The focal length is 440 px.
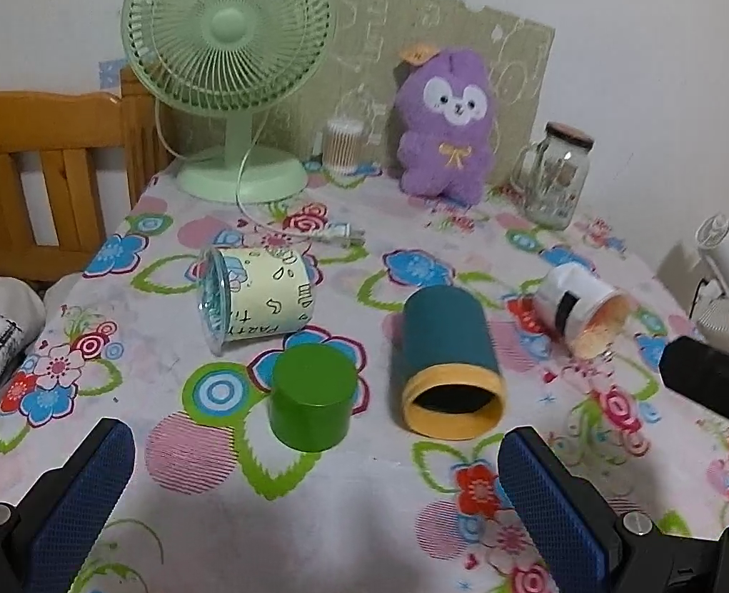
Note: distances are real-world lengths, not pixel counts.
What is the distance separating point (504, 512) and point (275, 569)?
140 millimetres

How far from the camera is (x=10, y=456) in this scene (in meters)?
0.19

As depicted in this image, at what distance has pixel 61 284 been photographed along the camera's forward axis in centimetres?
56.5

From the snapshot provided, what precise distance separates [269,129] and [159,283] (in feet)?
1.17

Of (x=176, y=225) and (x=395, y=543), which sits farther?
(x=176, y=225)

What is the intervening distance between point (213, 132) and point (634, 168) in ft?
2.48

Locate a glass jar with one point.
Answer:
(555, 174)

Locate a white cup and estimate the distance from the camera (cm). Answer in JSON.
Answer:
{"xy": [584, 306], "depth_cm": 33.5}

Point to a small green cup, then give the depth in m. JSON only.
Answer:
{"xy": [313, 399], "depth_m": 0.234}

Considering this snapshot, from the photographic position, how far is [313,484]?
0.781ft

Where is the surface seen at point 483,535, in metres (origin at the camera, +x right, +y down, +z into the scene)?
(0.073, 0.139, 0.225)

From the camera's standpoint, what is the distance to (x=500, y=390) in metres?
0.26

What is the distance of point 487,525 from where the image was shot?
0.756ft

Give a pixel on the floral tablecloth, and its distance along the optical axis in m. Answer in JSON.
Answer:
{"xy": [309, 571], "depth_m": 0.194}

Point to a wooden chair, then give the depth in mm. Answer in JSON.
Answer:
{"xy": [2, 198], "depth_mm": 573}

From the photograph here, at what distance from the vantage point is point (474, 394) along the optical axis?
293 mm

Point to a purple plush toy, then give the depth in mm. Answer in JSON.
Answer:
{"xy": [445, 121], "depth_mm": 544}

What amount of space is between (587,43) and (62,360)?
31.74 inches

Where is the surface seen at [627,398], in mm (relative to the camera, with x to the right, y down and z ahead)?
(238, 89, 335)

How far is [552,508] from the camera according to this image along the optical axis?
0.270 feet

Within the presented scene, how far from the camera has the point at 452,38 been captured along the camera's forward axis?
559mm

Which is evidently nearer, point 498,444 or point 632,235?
point 498,444

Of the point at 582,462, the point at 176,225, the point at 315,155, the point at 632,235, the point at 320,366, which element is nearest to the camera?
the point at 320,366
